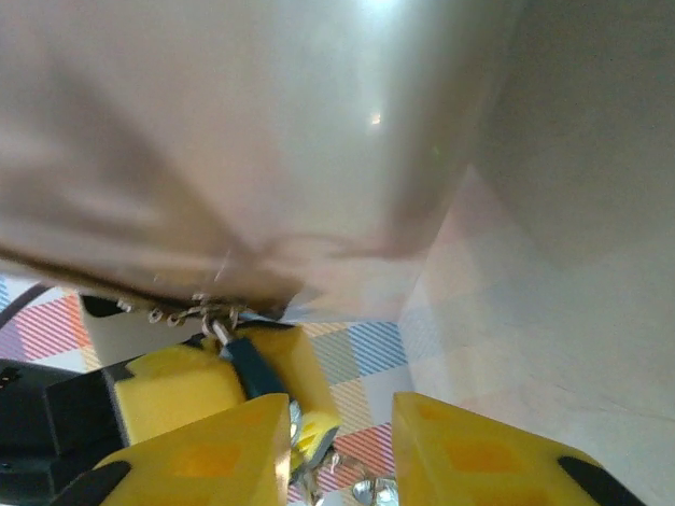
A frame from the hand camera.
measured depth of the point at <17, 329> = 68 centimetres
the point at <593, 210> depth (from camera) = 12 centimetres
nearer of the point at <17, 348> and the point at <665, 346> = the point at <665, 346>
